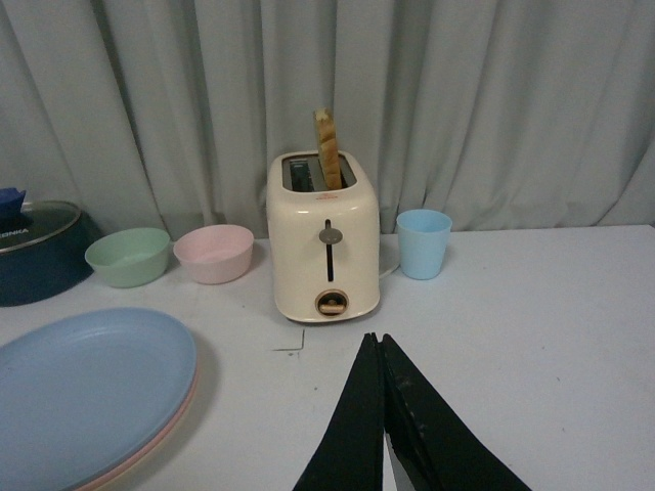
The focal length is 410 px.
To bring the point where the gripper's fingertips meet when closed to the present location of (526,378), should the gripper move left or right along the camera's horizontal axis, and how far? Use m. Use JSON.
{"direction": "right", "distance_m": 0.204}

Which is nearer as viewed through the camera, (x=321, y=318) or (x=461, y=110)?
(x=321, y=318)

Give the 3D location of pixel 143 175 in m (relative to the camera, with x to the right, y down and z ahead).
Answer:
(-0.292, -0.119, 0.643)

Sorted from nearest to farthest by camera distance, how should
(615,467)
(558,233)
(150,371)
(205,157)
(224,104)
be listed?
1. (615,467)
2. (150,371)
3. (224,104)
4. (205,157)
5. (558,233)

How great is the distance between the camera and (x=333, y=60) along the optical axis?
558 mm

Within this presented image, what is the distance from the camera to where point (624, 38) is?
0.54 metres

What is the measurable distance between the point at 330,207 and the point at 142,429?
0.28 metres

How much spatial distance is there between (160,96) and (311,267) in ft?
1.13

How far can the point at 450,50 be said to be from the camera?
53.4 cm

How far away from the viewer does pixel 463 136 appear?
0.60 metres

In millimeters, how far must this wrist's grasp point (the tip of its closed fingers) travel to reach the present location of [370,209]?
363

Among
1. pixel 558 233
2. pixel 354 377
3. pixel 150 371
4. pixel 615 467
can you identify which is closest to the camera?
pixel 354 377

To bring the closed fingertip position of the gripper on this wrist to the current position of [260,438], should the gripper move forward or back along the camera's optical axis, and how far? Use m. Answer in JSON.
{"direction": "forward", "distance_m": 0.272}

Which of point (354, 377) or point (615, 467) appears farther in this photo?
point (615, 467)

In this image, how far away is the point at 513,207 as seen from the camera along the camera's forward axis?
2.262 ft

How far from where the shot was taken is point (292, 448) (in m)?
0.36

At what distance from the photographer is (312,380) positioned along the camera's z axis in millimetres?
434

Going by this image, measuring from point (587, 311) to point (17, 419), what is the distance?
66.0cm

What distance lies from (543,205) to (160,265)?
2.082 ft

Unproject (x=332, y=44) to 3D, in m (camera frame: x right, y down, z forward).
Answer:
(0.005, -0.279, 0.547)

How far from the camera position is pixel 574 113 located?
1.949 feet

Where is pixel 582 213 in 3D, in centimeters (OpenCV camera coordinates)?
(44.3, -6.5, 70.3)

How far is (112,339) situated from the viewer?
0.49 metres

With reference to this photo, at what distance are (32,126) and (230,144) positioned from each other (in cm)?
28.9

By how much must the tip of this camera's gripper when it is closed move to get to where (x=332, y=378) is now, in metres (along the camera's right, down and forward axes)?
(-0.004, 0.115, 0.334)

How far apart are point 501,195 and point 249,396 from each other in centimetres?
51.2
